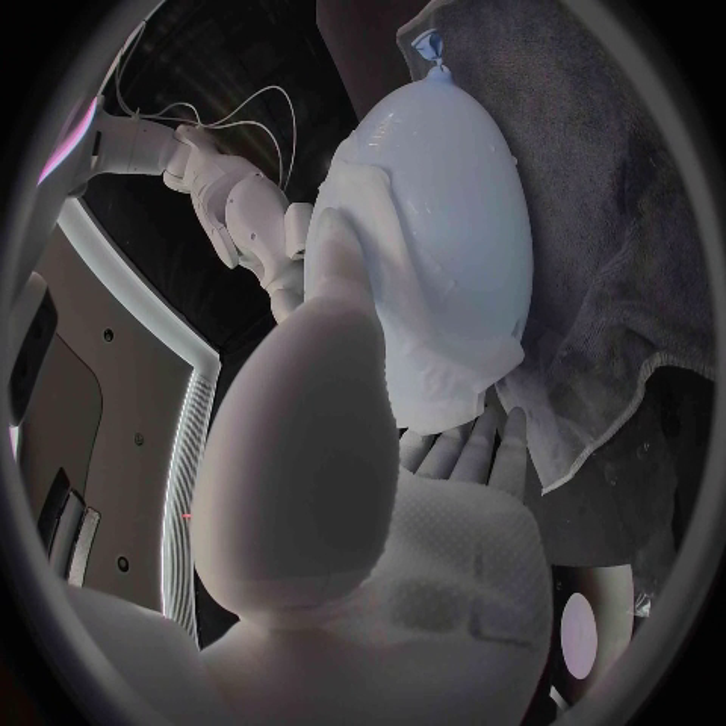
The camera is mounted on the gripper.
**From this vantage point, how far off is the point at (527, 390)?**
6.6 inches

